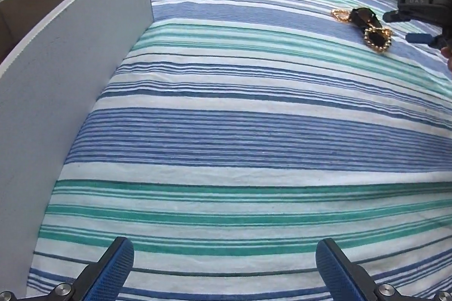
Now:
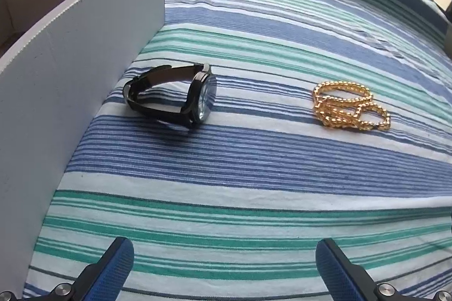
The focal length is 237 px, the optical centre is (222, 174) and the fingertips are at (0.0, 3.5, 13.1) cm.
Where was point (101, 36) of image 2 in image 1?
[91, 38]
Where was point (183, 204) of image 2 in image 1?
[170, 185]
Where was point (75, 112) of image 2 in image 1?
[71, 109]
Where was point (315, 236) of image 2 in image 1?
[302, 212]
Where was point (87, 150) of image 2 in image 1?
[83, 142]
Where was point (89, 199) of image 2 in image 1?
[86, 186]
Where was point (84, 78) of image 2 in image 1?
[77, 77]
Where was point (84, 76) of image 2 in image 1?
[77, 75]
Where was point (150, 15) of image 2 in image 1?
[137, 14]
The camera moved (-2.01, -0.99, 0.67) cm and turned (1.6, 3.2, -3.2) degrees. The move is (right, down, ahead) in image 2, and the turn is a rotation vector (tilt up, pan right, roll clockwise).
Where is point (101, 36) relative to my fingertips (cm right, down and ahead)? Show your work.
Match in image 1: (91, 38)
Lens distortion: too large to triangulate
Depth by eye ≈ 14.7 cm
Right of the camera ≈ -9.6 cm
Down from the camera ≈ -11.0 cm
Offset = (right, down, depth) − fingertips = (-9.6, -11.0, 14.7) − (0.0, 3.5, 13.1) = (-9.6, -14.5, 1.6) cm
Would closing now pinch that exact spot? no
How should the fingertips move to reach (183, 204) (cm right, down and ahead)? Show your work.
Match in image 1: (170, 185)
Lens distortion: small
Without the rotation = (170, 185) rotated by (-1.6, -3.2, 3.2) degrees = (155, 189)
Shift in x = 155 − 183 = -28 px
Pixels from centre = 155 − 222 = -67 px
Depth = (focal length × move right − pixels from centre × move ahead) ÷ shift = (237 × (-2.01) − (-67) × 0.67) ÷ (-28) = (-476.37 − (-44.89)) ÷ (-28) = -431.48 ÷ (-28) = 15.4 cm
Right of the camera = (x − centre x) × depth ÷ focal length = (183 − 222) × 15.4 ÷ 237 = -2.5 cm
Down from the camera = (y − centre y) × depth ÷ focal length = (204 − 174) × 15.4 ÷ 237 = 1.9 cm
Offset = (right, down, depth) − fingertips = (-2.5, 1.9, 15.4) − (0.0, 3.5, 13.1) = (-2.5, -1.6, 2.3) cm
Would closing now pinch that exact spot? no
